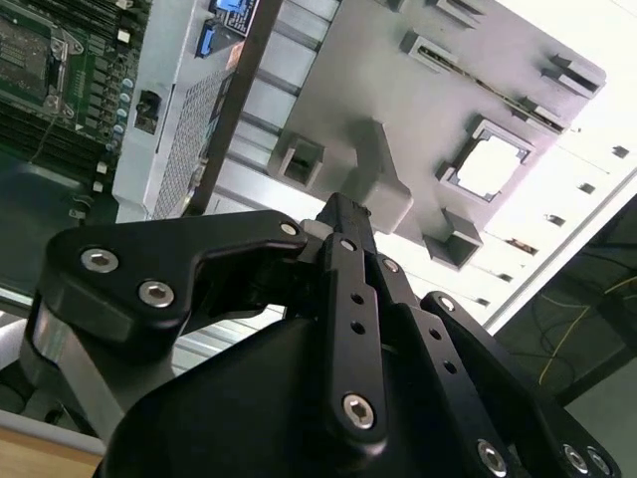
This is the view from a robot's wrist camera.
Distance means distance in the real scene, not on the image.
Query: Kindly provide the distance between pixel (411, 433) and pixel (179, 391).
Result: 0.042 meters.
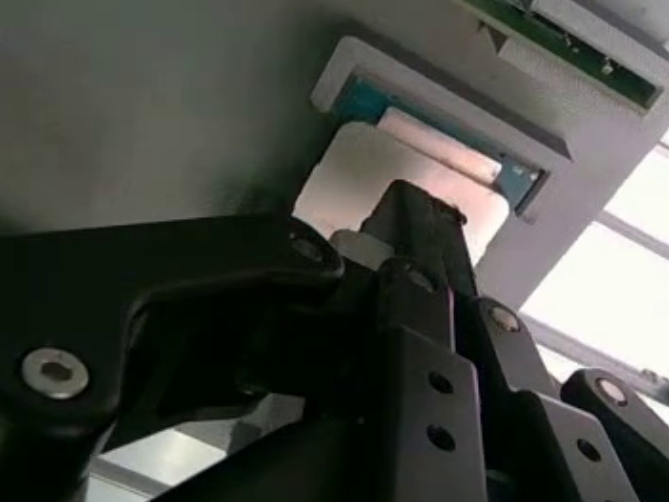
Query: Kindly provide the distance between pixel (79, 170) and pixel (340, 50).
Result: 0.075 meters.
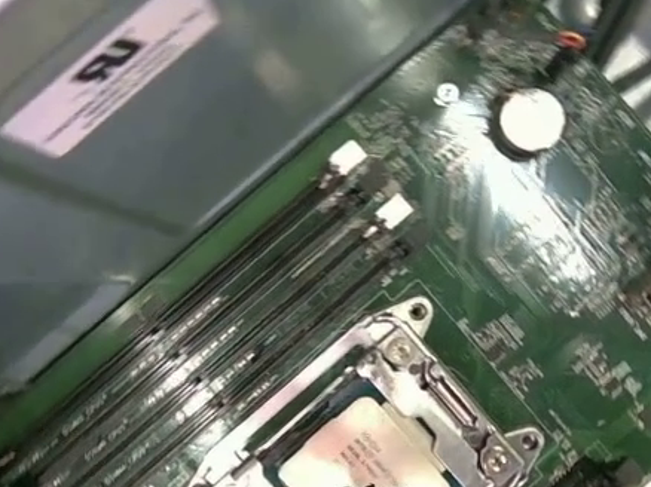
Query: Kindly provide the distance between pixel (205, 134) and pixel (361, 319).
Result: 0.084 meters.
